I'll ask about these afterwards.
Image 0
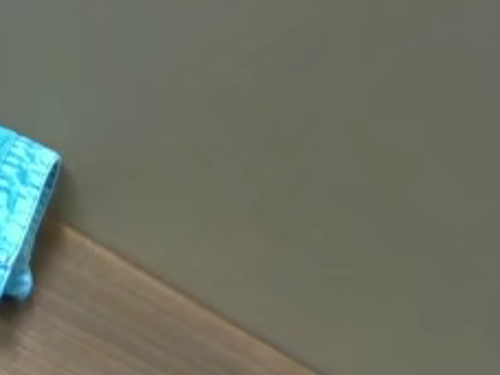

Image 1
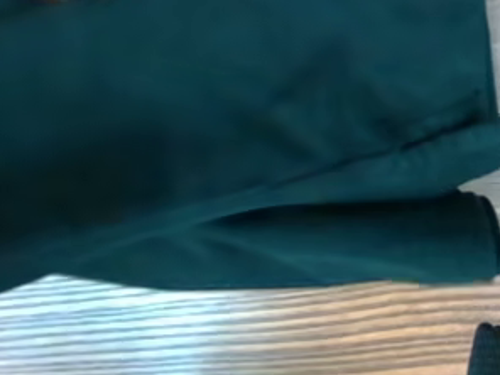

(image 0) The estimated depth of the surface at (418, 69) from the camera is 51.6 centimetres.
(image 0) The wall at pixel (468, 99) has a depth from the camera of 51.9 centimetres.
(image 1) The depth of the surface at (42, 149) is 24.3 centimetres.
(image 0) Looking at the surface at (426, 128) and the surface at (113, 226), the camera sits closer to the surface at (426, 128).
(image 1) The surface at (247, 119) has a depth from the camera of 22.9 centimetres.
